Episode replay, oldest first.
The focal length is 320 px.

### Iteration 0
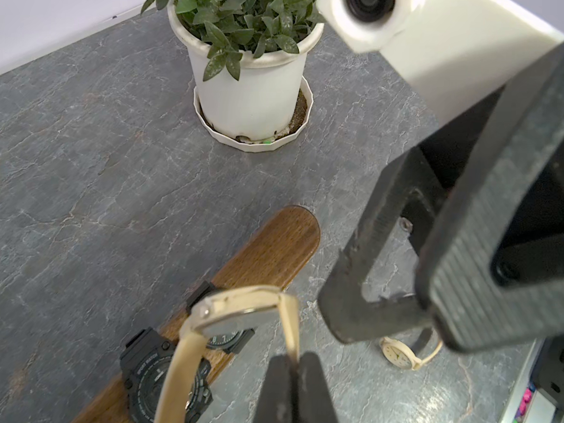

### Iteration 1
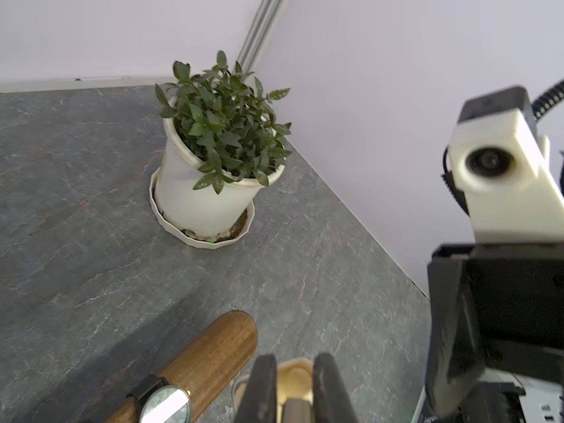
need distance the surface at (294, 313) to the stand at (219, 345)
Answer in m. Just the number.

0.190

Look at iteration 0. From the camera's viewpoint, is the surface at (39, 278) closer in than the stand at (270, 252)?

Nope.

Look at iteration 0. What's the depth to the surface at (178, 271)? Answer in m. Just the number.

0.353

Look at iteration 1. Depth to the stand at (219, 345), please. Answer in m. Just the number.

0.322

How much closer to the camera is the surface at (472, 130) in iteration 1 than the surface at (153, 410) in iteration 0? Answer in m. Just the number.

0.076

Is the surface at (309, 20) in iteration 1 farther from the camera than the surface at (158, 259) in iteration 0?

Yep.

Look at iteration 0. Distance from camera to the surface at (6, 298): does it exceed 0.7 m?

Nope.

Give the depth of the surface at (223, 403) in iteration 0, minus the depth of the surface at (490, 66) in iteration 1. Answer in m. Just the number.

-0.247

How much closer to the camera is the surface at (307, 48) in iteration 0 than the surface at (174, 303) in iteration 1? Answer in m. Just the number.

0.093

